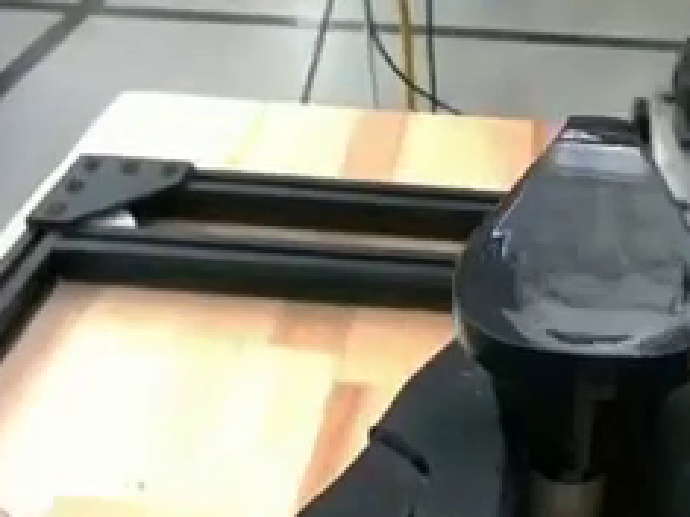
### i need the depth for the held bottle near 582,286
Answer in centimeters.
8.4 cm.

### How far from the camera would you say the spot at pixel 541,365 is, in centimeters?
7.9 cm.

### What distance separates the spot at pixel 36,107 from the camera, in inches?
92.4 in.

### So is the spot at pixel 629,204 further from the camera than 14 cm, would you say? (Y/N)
N.

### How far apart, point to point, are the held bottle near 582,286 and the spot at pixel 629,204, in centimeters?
1.4 cm.

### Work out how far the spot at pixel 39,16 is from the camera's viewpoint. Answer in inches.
108.5 in.

